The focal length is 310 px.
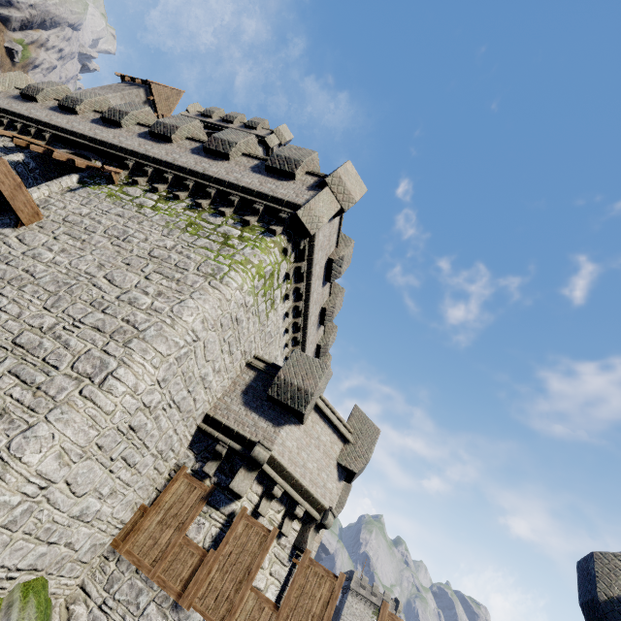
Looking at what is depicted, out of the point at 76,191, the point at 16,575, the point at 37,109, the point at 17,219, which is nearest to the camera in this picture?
the point at 16,575

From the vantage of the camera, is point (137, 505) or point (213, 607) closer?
point (213, 607)

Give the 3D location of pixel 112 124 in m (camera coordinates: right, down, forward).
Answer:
(-9.09, -8.51, 14.22)

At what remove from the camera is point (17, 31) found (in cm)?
7375

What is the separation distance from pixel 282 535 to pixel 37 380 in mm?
7523

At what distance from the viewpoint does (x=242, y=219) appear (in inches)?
408

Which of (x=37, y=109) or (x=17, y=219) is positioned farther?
(x=37, y=109)

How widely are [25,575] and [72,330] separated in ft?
14.8

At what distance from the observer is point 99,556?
7375mm

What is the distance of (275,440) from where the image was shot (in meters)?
9.13

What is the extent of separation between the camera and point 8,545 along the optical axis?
5.02 metres

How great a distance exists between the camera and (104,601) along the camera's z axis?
6898mm

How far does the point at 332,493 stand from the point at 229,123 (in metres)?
30.9

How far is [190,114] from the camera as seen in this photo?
2997cm

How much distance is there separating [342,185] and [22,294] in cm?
983

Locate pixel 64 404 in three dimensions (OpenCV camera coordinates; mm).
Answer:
(-4515, 1719, 5699)

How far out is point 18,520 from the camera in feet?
16.5

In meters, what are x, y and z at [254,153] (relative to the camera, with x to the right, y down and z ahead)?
(-2.35, -6.60, 13.07)

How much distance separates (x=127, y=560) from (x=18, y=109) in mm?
19904

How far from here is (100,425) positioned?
5.90m

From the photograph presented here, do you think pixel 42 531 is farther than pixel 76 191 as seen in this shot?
No

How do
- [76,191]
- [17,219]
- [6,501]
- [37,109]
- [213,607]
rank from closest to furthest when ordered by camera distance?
[6,501]
[213,607]
[17,219]
[76,191]
[37,109]

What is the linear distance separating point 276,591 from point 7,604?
622 centimetres
